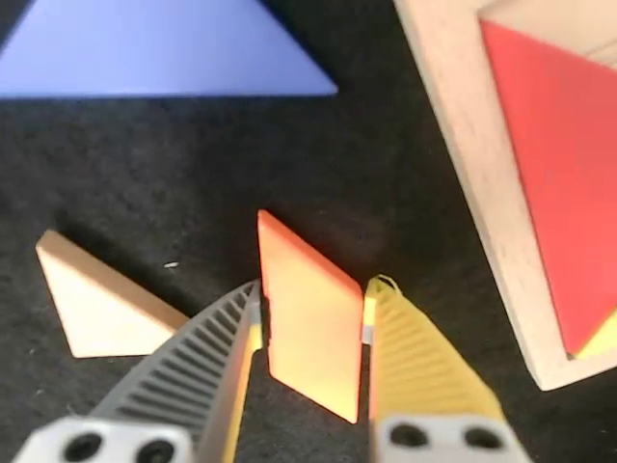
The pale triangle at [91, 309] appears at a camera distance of 10.5 centimetres.
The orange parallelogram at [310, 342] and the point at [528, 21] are 8.7 centimetres apart.
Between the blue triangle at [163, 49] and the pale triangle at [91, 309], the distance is 6.3 centimetres.
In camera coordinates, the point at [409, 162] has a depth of 9.8 centimetres.
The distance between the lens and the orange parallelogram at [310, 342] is 11.7 centimetres.
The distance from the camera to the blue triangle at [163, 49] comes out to 7.7 centimetres.
